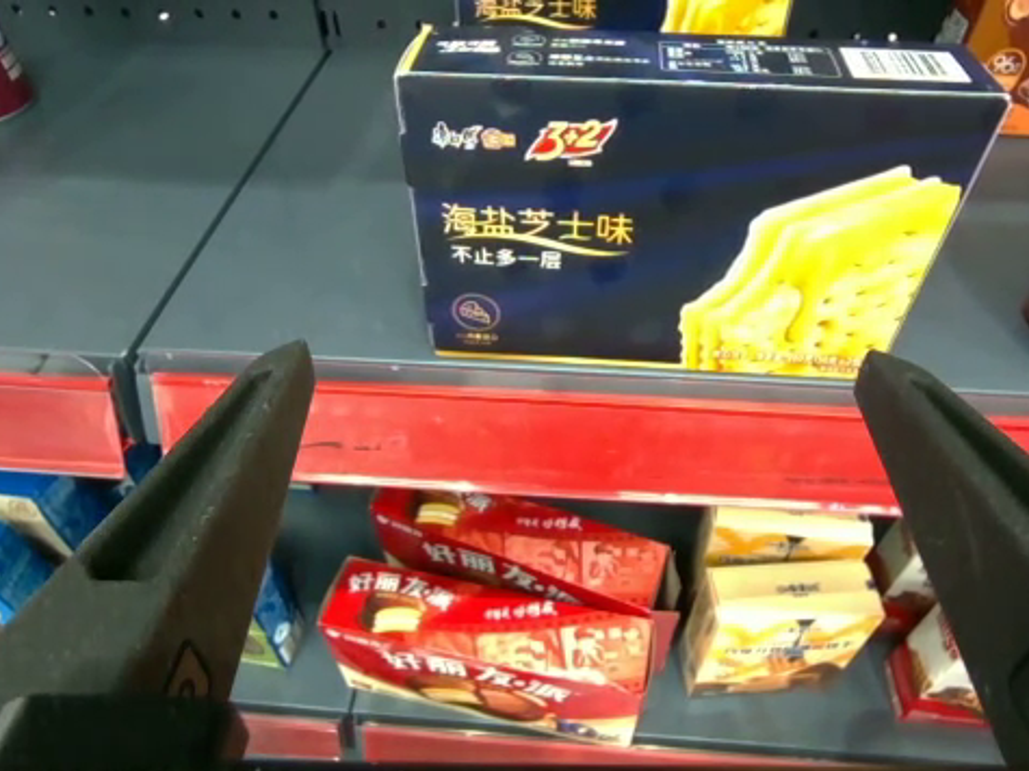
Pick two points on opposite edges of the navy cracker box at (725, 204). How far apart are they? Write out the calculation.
True size ≈ 15.1 cm
Endpoints: (413, 188), (954, 216)
Size in pixels = √((954 - 413)² + (216 - 188)²) = 542 px
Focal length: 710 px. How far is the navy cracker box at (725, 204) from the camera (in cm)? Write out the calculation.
Distance = focal length × true size / size in pixels = 710 × 15.1 / 542 = 19.8 cm
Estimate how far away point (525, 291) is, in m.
0.226
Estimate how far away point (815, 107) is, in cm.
17.7
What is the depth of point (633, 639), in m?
0.478
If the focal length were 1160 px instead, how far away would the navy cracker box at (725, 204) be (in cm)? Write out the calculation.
Distance = focal length × true size / size in pixels = 1160 × 15.1 / 542 = 32.3 cm
